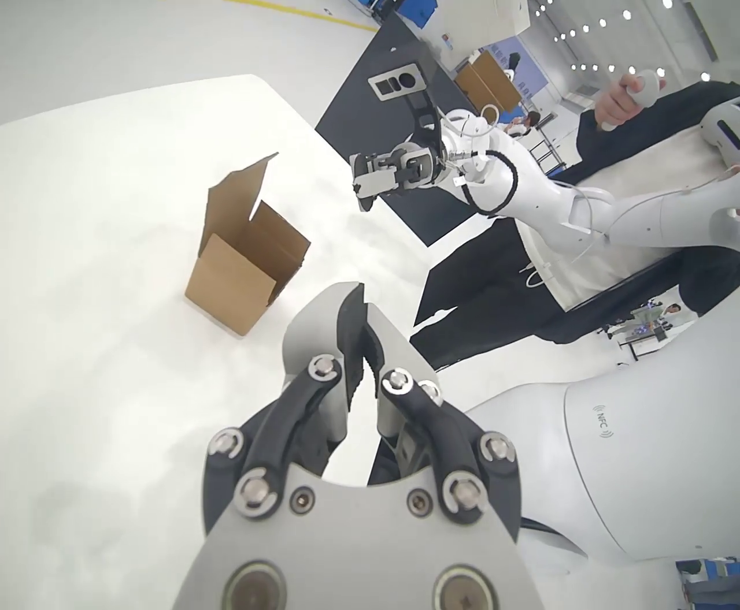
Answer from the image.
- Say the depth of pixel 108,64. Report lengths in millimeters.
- 1092 millimeters
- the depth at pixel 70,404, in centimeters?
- 21.7 centimeters
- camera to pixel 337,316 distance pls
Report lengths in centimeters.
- 10.4 centimeters
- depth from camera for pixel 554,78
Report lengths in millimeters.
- 5005 millimeters
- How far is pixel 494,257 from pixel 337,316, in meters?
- 0.724 meters
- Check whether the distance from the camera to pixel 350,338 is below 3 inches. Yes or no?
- no
